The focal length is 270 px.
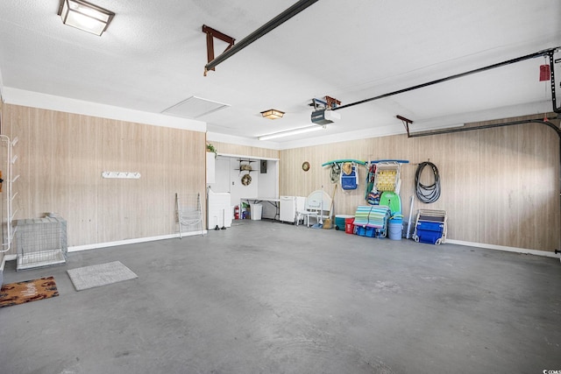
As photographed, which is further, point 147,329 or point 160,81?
point 160,81

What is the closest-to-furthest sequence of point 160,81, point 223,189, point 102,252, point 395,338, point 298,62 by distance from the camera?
point 395,338 → point 298,62 → point 160,81 → point 102,252 → point 223,189

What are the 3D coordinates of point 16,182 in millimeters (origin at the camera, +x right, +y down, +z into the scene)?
(-4610, -76, 4734)

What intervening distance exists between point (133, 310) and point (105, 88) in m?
3.80

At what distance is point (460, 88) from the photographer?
14.8 feet

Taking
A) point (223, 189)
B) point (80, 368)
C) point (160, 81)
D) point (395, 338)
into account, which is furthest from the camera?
point (223, 189)

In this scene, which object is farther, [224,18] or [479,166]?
[479,166]

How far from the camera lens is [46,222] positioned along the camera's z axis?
441cm

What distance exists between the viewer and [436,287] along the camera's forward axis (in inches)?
139

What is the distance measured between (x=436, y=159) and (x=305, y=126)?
340 cm

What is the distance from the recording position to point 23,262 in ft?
14.2

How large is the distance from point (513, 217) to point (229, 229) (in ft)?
22.3

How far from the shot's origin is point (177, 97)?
16.9 feet

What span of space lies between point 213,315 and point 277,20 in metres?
2.75

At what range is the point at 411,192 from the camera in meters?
7.00

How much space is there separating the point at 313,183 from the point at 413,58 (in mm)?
6118

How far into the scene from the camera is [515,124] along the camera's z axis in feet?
18.0

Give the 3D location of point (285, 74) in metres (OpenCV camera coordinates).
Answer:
(0.07, -1.66, 4.02)

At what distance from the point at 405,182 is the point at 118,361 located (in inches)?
273

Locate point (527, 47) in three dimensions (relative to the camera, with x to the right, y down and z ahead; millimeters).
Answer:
(2903, -1640, 3193)

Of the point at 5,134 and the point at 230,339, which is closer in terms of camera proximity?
the point at 230,339

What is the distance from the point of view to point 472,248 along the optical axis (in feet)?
19.2

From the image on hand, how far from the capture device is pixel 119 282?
3.62 meters
